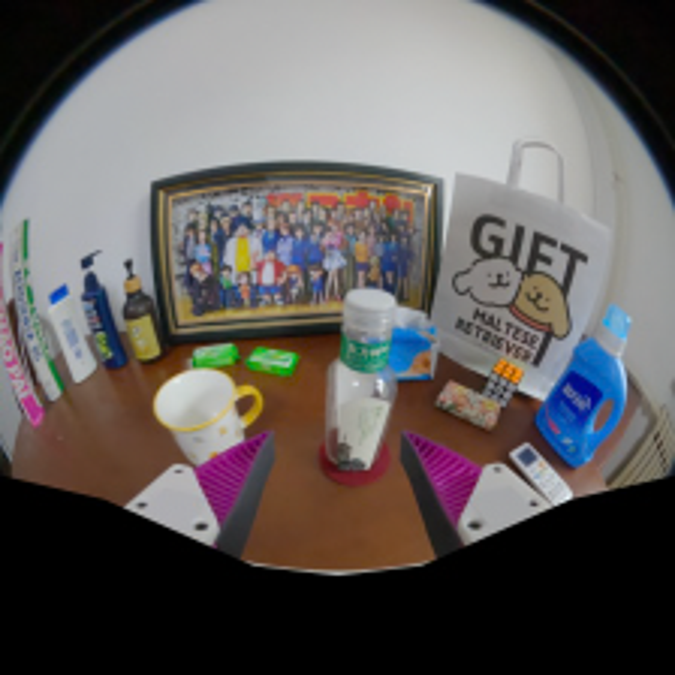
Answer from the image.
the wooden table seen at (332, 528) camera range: 22 cm
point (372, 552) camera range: 19 cm
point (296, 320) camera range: 52 cm
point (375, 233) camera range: 50 cm
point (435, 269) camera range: 54 cm
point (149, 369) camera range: 40 cm
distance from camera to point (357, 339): 19 cm
